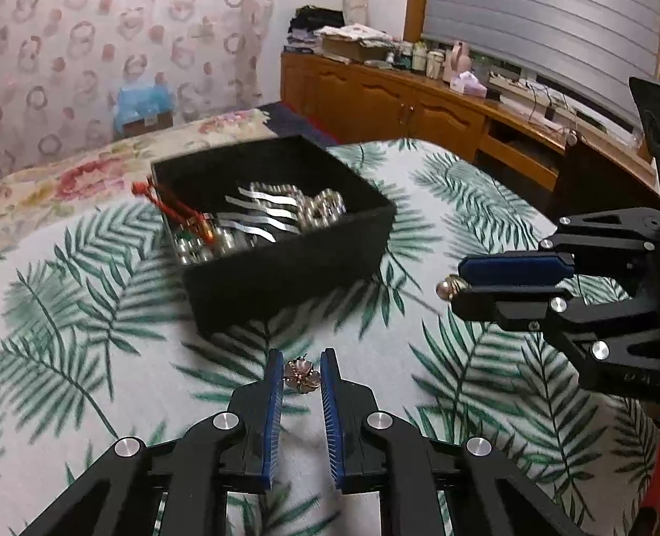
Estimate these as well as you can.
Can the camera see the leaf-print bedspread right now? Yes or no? Yes.
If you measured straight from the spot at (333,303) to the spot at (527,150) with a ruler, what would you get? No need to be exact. 126 centimeters.
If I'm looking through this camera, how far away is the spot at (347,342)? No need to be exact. 18 centimeters.
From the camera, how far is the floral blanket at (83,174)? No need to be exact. 85 centimeters.
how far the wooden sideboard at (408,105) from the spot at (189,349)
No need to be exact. 150 centimeters.
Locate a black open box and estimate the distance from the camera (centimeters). (298,273), 18 centimeters
